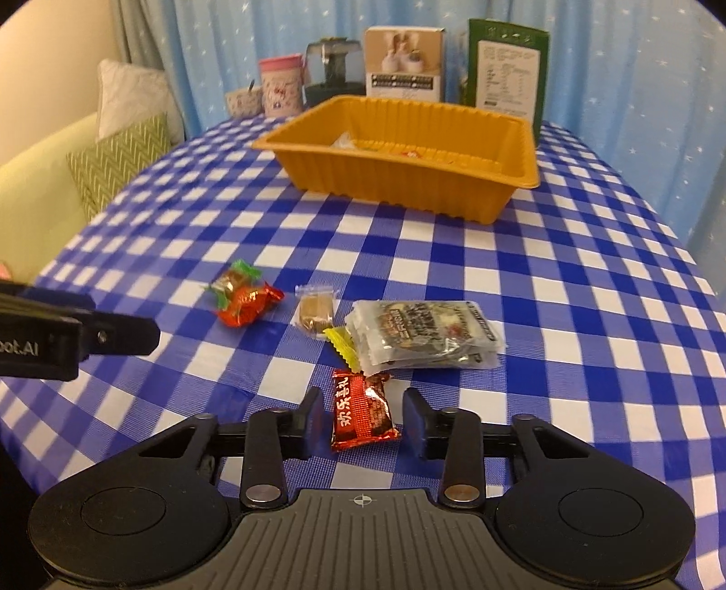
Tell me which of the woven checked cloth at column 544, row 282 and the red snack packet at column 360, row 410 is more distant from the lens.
woven checked cloth
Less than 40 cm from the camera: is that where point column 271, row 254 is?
yes
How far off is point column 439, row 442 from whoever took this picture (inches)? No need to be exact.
3
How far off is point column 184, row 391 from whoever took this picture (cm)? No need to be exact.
19
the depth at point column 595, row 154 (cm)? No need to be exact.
46
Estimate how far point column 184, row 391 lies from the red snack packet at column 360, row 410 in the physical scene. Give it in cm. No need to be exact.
11
